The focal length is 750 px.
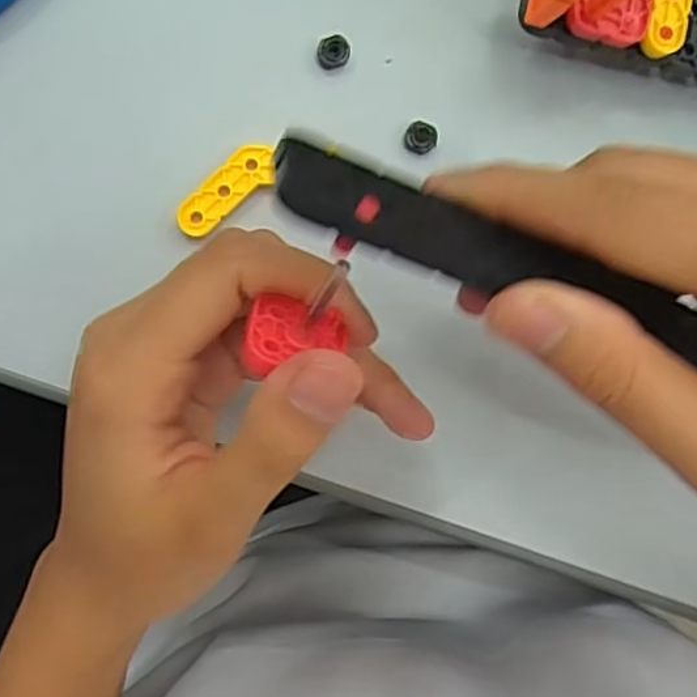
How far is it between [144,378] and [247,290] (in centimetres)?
3.3

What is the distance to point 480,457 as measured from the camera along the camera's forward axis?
10.58 inches

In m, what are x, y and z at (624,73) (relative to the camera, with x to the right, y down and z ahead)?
(0.095, -0.094, 0.263)

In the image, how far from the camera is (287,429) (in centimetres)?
17.1

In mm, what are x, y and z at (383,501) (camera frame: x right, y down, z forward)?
(12, 54, 265)

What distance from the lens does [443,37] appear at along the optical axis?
0.258 metres

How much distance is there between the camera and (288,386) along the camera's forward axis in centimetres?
16.7

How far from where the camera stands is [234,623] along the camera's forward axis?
0.330 metres

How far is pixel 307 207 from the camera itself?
147mm

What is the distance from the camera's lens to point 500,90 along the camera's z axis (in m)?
0.259

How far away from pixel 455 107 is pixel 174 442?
14.8 centimetres

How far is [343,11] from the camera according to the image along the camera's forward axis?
0.256 m

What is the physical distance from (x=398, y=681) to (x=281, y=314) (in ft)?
0.459

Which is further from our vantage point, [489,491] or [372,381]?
[489,491]

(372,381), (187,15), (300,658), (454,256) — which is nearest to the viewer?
(454,256)

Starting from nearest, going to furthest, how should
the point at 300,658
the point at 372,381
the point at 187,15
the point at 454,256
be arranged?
the point at 454,256
the point at 372,381
the point at 187,15
the point at 300,658

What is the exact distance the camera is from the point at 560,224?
16.1 centimetres

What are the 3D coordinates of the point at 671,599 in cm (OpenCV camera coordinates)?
(11.7, 9.1, 27.6)

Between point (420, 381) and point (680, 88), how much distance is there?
13.5 centimetres

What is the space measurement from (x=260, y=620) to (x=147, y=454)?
0.175 metres

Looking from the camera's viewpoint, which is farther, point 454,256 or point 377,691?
point 377,691

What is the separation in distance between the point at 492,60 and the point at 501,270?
0.122 m

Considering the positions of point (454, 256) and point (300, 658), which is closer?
point (454, 256)
